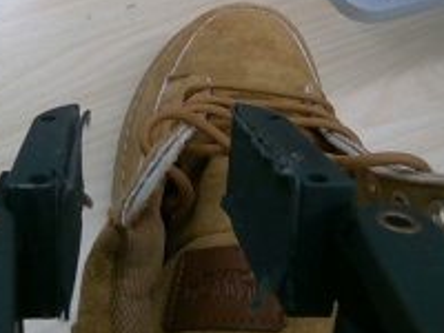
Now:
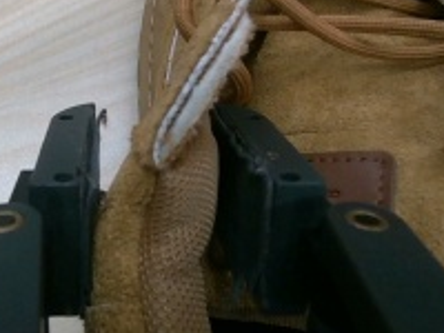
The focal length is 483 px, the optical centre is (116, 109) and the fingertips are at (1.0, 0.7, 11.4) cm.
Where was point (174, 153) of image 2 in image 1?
[134, 217]
